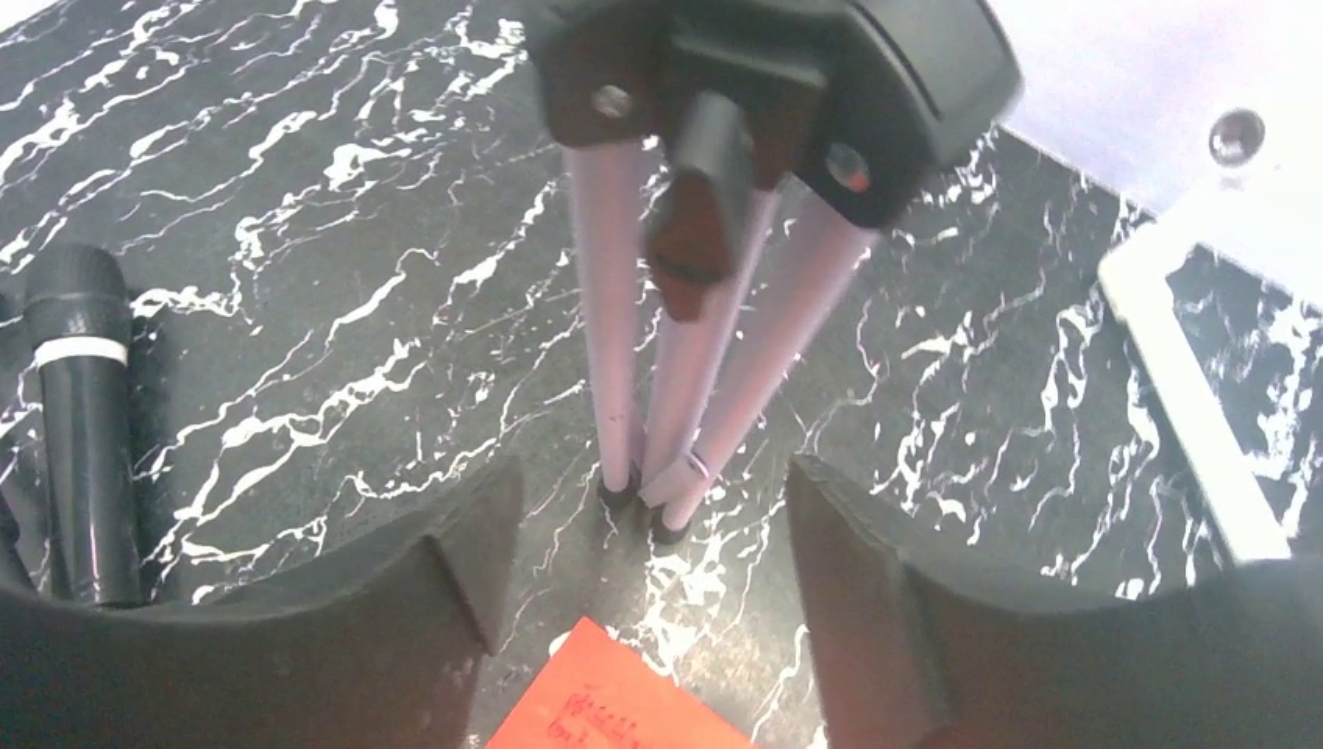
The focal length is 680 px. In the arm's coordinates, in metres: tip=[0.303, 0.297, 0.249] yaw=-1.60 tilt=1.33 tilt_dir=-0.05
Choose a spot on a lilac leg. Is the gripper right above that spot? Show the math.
Lilac leg: at (618, 334)
Where the gripper would land: (619, 610)
Offset right in the picture ~ -0.008 m
Offset up in the picture ~ 0.056 m
Picture right, in the arm's axes = (cos(yaw), sin(yaw)) = (cos(-1.60), sin(-1.60)) = (-0.029, -1.000)
Picture up, in the arm's axes = (-sin(yaw), cos(yaw)) = (1.000, -0.029)
Move = offset right * picture right + offset up * picture up = -0.008 * (-0.029, -1.000) + 0.056 * (1.000, -0.029) = (0.056, 0.006) m
New position = tip + move = (0.303, 0.297) + (0.056, 0.006) = (0.359, 0.303) m
Length of the move = sqrt(0.056**2 + 0.006**2) = 0.056 m
Lined up (within 0.02 m)? 0.056 >= 0.02, so no
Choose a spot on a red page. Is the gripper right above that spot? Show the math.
Red page: at (599, 702)
Where the gripper would land: (619, 610)
Offset right in the picture ~ -0.010 m
Offset up in the picture ~ -0.044 m
Picture right, in the arm's axes = (cos(yaw), sin(yaw)) = (cos(-1.60), sin(-1.60)) = (-0.029, -1.000)
Picture up, in the arm's axes = (-sin(yaw), cos(yaw)) = (1.000, -0.029)
Move = offset right * picture right + offset up * picture up = -0.010 * (-0.029, -1.000) + (-0.044) * (1.000, -0.029) = (-0.044, 0.011) m
New position = tip + move = (0.303, 0.297) + (-0.044, 0.011) = (0.259, 0.308) m
Length of the move = sqrt((-0.044)**2 + 0.011**2) = 0.045 m
Lined up (within 0.02 m)? 0.045 >= 0.02, so no
